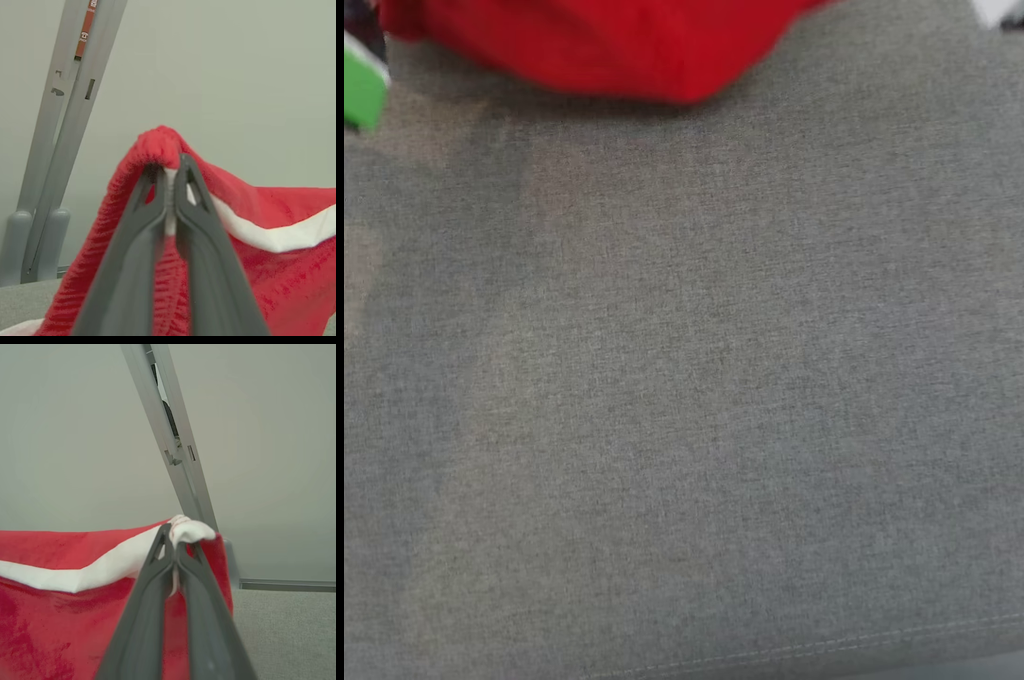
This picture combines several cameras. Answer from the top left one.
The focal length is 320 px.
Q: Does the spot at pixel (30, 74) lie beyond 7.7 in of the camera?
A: yes
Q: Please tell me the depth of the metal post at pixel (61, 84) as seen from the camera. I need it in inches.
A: 18 in
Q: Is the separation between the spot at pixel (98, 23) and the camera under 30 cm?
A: no
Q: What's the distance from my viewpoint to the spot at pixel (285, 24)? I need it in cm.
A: 59 cm
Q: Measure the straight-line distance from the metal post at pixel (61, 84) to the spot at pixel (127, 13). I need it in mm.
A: 142 mm
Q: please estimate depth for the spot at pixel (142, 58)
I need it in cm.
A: 49 cm
